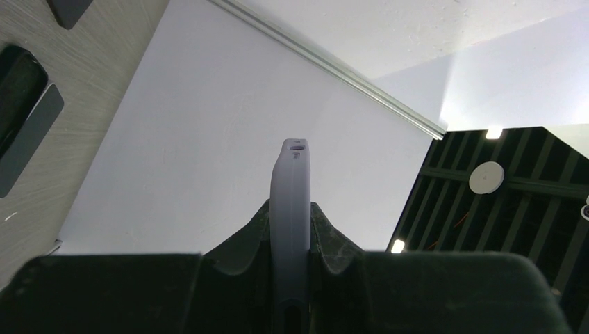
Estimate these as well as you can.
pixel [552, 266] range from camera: 164.1 cm
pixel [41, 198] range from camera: 50.7 cm
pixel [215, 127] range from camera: 82.7 cm
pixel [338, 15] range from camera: 66.4 cm
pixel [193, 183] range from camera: 82.3 cm
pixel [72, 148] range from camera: 54.4 cm
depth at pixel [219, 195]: 85.0 cm
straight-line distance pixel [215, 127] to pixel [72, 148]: 34.9 cm
